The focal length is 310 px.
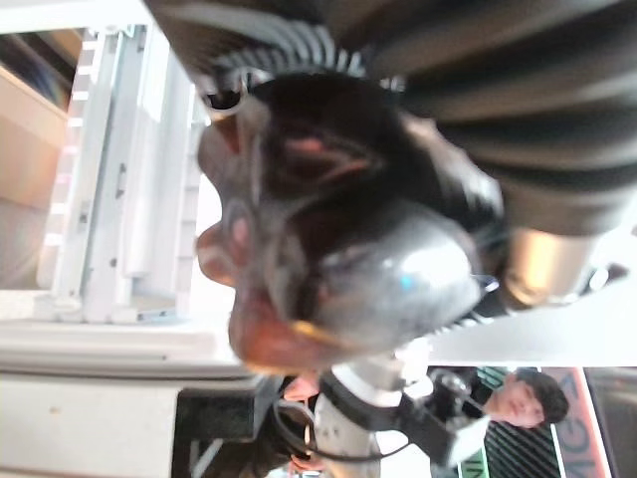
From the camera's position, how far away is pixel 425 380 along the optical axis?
0.174 meters

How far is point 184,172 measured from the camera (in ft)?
0.949

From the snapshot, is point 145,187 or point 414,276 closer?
point 414,276

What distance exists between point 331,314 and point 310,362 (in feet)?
0.055

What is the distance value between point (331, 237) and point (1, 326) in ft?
0.984

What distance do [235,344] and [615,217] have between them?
8.7 centimetres

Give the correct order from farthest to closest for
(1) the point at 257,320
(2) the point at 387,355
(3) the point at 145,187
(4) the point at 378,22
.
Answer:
(3) the point at 145,187 → (2) the point at 387,355 → (1) the point at 257,320 → (4) the point at 378,22

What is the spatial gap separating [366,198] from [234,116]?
1.67 inches

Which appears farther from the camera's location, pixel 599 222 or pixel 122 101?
pixel 122 101

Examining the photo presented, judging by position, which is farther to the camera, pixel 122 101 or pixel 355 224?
pixel 122 101

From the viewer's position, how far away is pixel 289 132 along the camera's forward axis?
0.223 ft

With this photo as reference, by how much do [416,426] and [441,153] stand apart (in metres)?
0.148

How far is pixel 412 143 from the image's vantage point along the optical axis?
0.220ft

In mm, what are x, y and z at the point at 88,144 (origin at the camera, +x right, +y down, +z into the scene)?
(-226, -107, 298)

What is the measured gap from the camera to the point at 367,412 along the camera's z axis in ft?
0.588

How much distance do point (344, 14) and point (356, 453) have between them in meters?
0.209

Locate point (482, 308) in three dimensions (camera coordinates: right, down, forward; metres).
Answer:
(0.052, 0.017, 0.103)

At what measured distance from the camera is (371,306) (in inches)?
2.58

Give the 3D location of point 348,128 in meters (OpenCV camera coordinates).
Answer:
(0.005, -0.027, 0.067)

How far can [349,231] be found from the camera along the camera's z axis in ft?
0.210

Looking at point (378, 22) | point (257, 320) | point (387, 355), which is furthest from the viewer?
point (387, 355)

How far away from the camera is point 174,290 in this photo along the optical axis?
259 mm

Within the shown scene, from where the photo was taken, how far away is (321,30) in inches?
2.37
